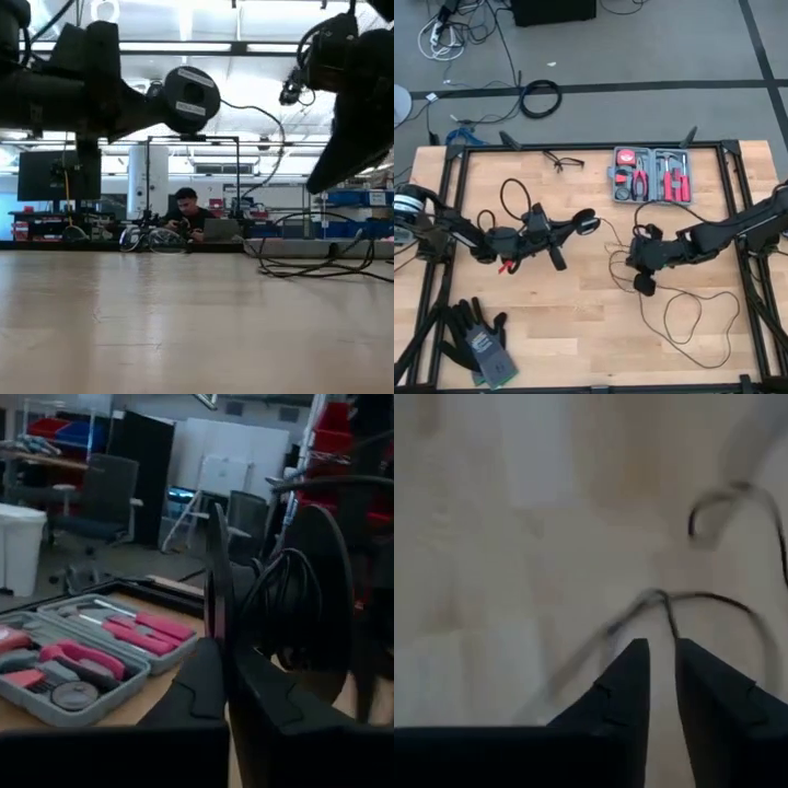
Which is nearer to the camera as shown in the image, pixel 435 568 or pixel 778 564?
pixel 778 564

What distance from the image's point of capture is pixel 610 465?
0.229 metres

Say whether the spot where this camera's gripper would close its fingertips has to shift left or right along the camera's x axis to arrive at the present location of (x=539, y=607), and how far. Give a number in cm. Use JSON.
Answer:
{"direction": "left", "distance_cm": 5.1}

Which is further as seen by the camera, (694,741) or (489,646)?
(489,646)

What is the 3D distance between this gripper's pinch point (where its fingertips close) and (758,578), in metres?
0.103

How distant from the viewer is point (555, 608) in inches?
7.91

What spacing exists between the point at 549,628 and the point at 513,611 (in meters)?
0.024

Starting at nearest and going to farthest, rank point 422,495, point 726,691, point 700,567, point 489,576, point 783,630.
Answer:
point 726,691, point 783,630, point 700,567, point 489,576, point 422,495

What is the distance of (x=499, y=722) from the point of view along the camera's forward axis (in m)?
0.185

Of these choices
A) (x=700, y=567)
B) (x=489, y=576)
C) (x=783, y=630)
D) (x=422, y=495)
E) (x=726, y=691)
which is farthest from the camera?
(x=422, y=495)

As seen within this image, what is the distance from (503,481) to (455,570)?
6.8 cm

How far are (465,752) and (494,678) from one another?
165mm

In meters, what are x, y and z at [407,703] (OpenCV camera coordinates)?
(-0.097, 0.060, 0.200)

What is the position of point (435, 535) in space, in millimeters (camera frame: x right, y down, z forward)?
(-99, -35, 239)

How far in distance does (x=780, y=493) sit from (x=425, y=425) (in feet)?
0.845

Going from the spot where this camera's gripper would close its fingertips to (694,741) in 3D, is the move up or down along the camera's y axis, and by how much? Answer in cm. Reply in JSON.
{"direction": "down", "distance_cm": 1.7}

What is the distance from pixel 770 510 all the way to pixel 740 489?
0.022 meters

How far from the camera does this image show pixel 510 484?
24.1 centimetres

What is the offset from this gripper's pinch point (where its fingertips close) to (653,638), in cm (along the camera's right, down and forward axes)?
(1.1, 0.6, 7.5)

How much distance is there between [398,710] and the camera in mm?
200

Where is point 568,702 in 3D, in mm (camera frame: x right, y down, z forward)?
(-11, 56, 181)

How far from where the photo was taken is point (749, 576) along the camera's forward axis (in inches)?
7.18

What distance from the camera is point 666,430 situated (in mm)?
230

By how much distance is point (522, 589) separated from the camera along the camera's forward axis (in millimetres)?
210

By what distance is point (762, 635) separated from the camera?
0.170m

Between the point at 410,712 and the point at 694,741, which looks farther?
the point at 410,712

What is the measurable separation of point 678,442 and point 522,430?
111 millimetres
